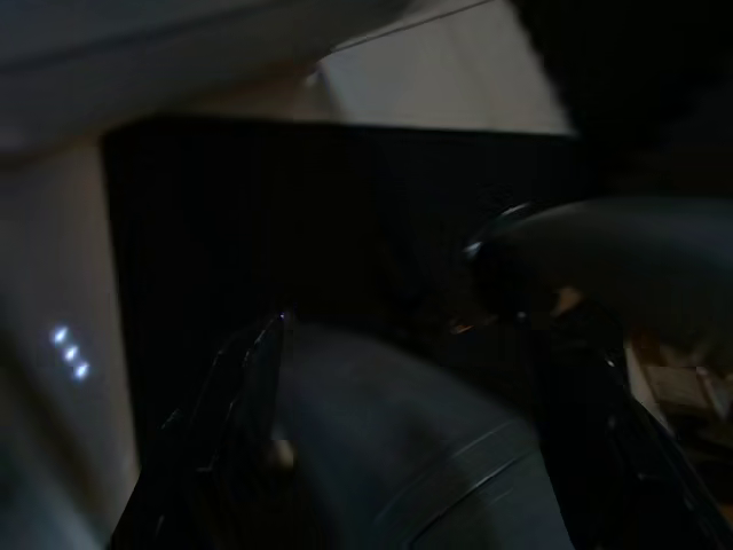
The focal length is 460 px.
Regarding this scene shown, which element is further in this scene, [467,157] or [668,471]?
[467,157]

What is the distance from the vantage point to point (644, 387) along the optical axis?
3.265 ft

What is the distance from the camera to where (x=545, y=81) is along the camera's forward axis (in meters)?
0.935

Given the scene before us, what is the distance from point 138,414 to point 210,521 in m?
0.526

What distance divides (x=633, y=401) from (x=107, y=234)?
22.02 inches

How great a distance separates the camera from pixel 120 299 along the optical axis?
518 mm

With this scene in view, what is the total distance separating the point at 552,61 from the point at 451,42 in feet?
0.761

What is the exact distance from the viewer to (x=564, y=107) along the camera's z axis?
0.944 metres

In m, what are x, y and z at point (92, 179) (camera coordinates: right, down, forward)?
(-0.314, -0.108, 0.511)

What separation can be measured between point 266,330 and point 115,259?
49.6 cm

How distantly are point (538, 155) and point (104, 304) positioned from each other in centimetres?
79.2

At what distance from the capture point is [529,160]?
89.2 centimetres

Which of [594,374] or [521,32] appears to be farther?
[521,32]

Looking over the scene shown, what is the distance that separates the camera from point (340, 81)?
725 millimetres

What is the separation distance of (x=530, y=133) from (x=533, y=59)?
0.163 m

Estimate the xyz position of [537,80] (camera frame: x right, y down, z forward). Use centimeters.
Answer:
(33.8, -39.4, 92.4)

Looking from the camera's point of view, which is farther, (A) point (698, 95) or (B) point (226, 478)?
(A) point (698, 95)

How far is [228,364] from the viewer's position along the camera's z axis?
0.285 ft

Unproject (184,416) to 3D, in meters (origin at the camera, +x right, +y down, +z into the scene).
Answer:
(-0.031, 0.024, 0.076)

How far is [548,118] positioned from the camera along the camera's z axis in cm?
92.8

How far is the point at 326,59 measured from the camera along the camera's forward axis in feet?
2.344
